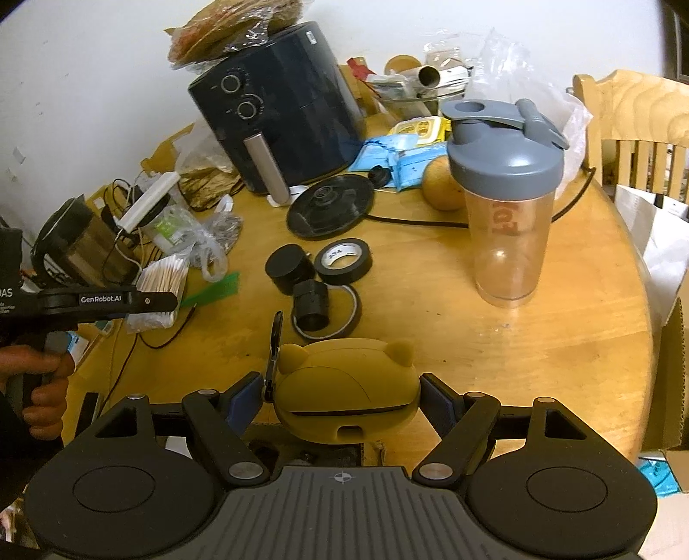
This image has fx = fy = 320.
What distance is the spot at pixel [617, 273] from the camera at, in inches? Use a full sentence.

The camera is separated from the spot at pixel [617, 273] by 10.9 in.

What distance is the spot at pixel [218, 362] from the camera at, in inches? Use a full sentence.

The camera is separated from the spot at pixel [218, 362] by 15.7 in.

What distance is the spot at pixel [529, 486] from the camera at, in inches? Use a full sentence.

The camera is separated from the spot at pixel [529, 486] by 1.8 in.

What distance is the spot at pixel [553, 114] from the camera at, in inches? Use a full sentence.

The camera is separated from the spot at pixel [553, 114] by 12.7 in.

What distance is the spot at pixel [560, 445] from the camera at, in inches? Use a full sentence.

The camera is separated from the spot at pixel [560, 445] by 2.2 in.

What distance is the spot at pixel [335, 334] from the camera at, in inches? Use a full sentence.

The camera is separated from the spot at pixel [335, 334] by 13.8 in.

